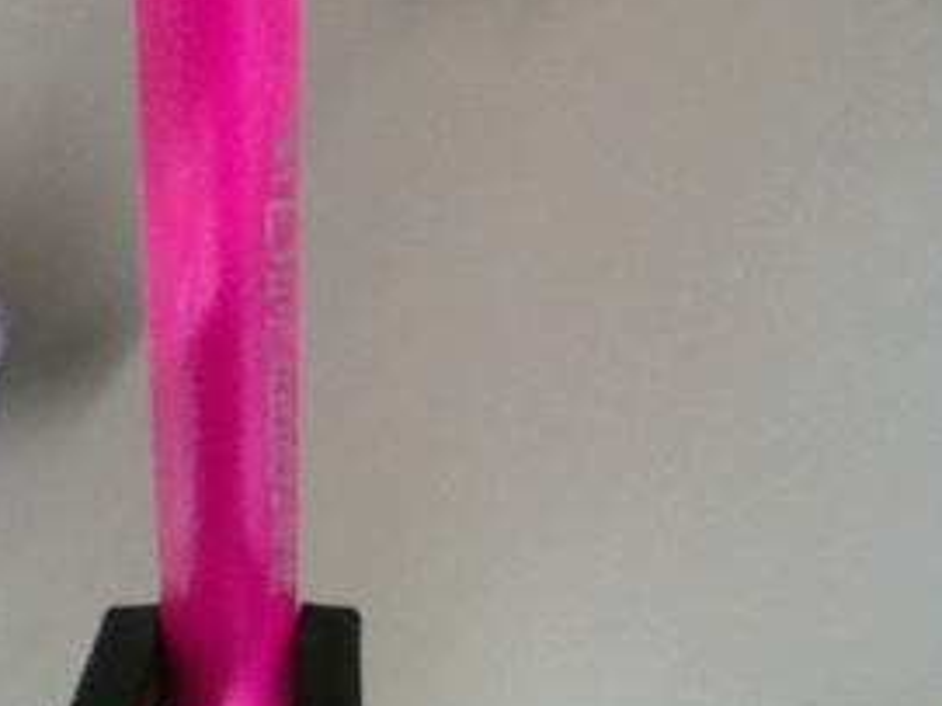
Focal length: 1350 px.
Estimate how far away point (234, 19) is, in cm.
11.5
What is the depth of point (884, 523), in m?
0.391
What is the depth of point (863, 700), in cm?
45.4
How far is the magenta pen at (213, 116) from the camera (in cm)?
12.4
